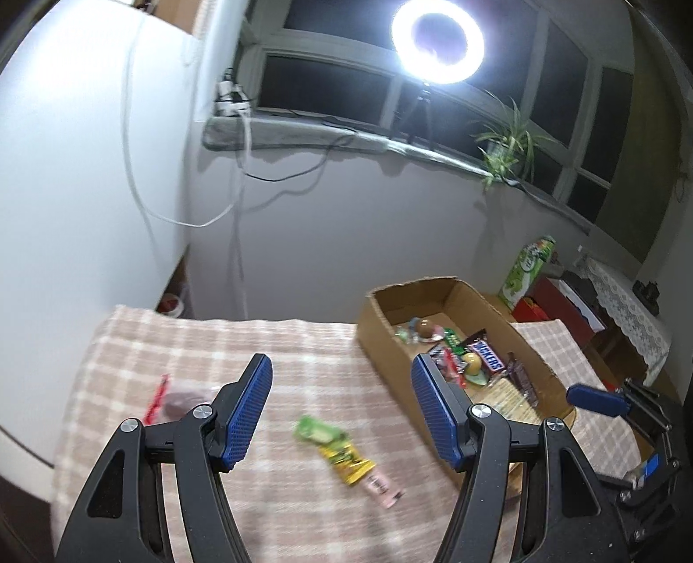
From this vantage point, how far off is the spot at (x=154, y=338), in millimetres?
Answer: 240
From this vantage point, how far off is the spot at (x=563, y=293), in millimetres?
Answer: 801
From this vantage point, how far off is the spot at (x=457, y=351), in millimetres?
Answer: 323
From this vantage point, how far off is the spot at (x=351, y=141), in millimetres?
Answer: 566
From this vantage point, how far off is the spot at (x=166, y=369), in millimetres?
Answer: 219
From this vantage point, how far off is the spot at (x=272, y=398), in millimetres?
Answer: 232
